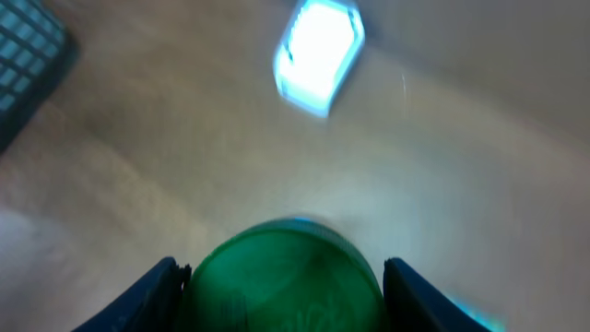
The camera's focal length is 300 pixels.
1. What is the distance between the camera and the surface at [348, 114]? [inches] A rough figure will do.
I'd estimate 18 inches.
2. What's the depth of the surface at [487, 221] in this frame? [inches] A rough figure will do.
Around 15 inches.
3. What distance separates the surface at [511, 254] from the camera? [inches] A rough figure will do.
About 14 inches from the camera.
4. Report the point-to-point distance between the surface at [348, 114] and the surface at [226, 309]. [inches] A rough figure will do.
That's roughly 16 inches.
